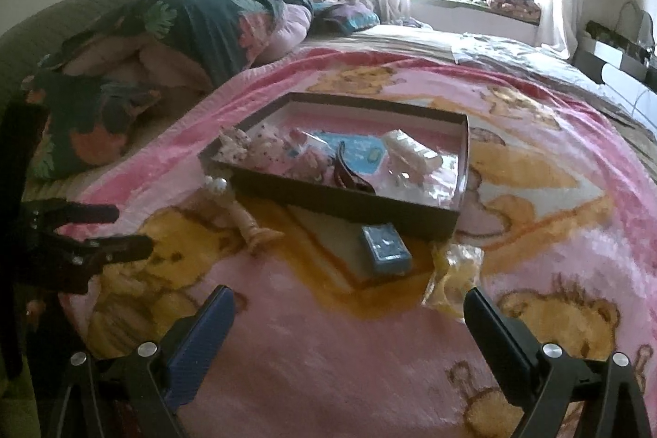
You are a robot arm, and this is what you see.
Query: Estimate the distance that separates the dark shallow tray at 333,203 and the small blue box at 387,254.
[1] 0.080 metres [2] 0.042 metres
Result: [1]
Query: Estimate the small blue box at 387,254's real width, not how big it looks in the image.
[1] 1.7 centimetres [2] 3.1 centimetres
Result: [2]
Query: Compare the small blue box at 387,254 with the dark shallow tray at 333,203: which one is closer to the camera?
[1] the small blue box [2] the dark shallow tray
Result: [1]
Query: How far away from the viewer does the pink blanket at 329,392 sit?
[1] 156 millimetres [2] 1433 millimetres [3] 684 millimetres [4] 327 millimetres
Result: [1]
